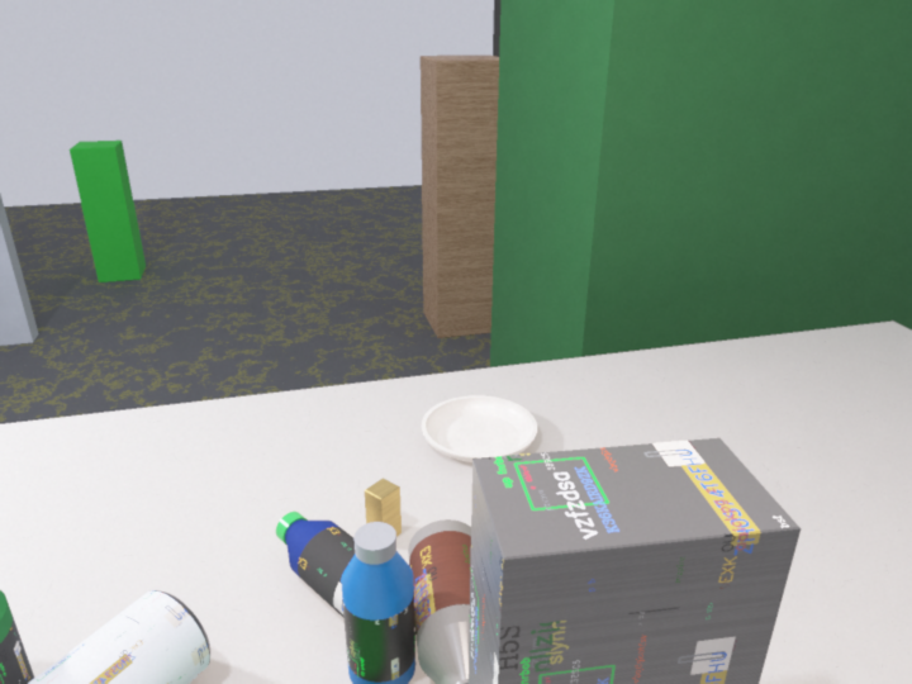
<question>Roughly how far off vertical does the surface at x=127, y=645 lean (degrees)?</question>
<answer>About 71 degrees</answer>
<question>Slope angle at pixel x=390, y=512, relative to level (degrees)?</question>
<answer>About 90 degrees</answer>
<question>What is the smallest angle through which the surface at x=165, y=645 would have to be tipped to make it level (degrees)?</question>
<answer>About 46 degrees</answer>
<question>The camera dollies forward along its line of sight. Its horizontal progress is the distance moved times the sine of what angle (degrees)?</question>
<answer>About 65 degrees</answer>
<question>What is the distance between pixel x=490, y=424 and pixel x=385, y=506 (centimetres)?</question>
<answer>About 24.8 cm</answer>
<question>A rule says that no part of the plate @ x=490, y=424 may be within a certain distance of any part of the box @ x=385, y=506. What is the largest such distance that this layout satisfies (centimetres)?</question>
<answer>About 11.9 cm</answer>
